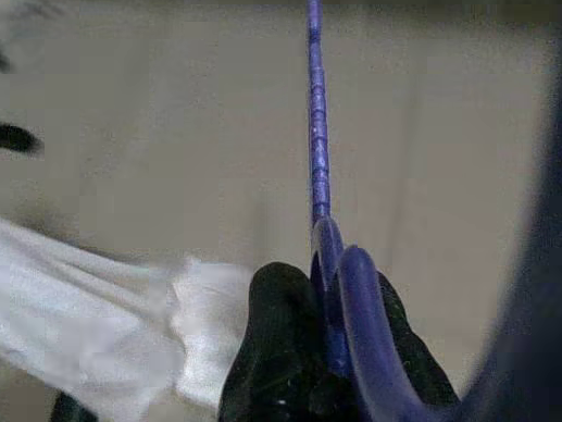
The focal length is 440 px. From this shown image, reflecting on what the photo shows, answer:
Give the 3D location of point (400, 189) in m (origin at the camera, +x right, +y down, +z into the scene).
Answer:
(0.222, -0.039, 0.803)

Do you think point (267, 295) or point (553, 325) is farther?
point (267, 295)

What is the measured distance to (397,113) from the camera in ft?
2.811

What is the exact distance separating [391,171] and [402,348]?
0.780m

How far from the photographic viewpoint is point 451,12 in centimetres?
93.8

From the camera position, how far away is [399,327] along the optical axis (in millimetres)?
70

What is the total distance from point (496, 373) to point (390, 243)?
2.365 feet

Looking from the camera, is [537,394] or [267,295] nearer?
[537,394]

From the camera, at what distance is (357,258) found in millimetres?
82

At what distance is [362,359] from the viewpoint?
6.4cm

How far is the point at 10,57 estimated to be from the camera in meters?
0.971

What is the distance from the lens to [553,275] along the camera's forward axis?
0.194ft

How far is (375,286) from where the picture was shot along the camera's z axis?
74mm

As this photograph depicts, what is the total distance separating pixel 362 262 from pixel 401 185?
75.8 centimetres

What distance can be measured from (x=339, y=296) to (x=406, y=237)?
721 millimetres

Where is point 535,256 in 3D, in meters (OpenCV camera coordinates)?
(0.038, 0.007, 0.064)

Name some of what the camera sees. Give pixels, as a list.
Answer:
- hanger (317, 144)
